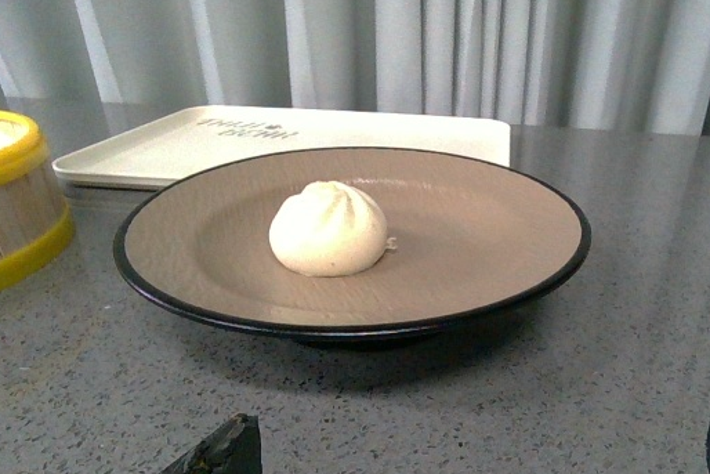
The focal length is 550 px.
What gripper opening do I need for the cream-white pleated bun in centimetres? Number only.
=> 5.6
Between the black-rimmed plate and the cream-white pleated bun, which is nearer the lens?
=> cream-white pleated bun
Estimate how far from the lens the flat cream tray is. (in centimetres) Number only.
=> 57.9
